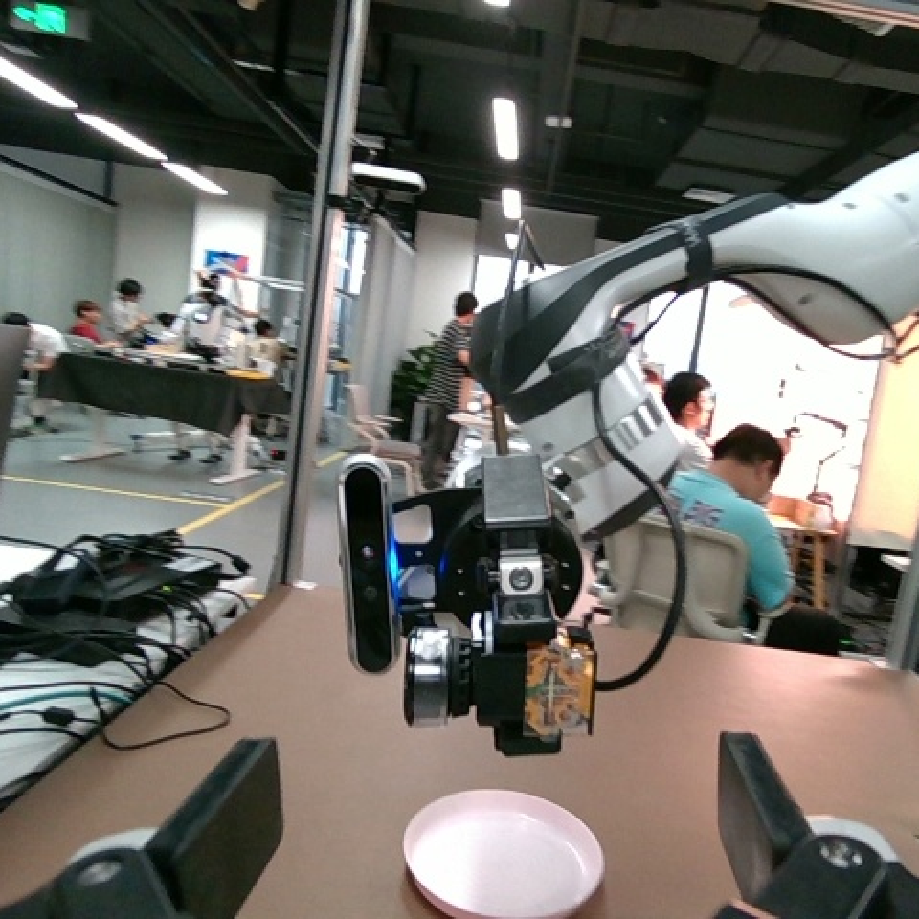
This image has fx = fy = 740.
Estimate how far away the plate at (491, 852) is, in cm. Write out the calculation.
Actual size ≈ 18.4 cm
Edges: (404, 853), (602, 853)
Size in pixels = 602 - 404 = 198 px
Distance = focal length · actual size / size in pixels = 740 · 18.4 / 198 = 68.8 cm
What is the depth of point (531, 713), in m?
0.390
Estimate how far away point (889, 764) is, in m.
1.043
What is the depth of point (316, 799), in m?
0.769
